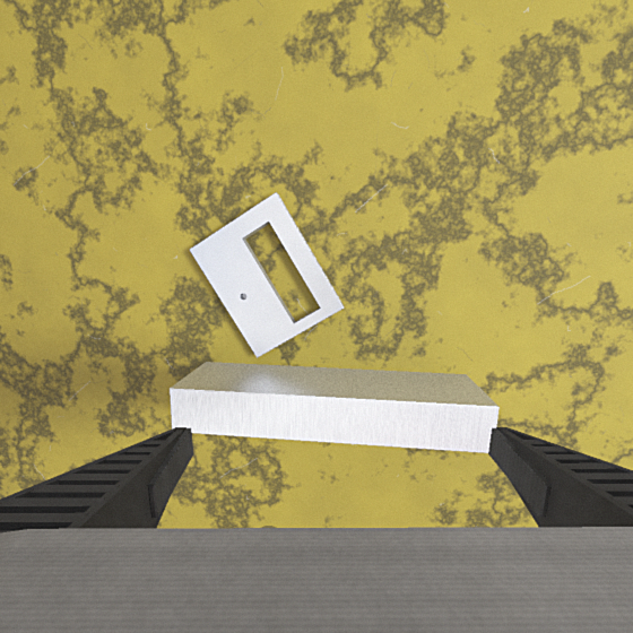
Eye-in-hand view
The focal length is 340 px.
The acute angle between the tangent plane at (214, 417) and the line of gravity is 90 deg.
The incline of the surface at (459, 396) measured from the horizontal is 90 deg.
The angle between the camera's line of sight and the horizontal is 79 deg.
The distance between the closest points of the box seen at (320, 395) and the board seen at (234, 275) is 0.3 inches.
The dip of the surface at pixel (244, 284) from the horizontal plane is 0 deg.
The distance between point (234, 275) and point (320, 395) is 4.7 inches.
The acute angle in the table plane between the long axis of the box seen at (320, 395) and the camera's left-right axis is 1 deg.
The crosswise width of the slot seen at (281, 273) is 1.0 inches.
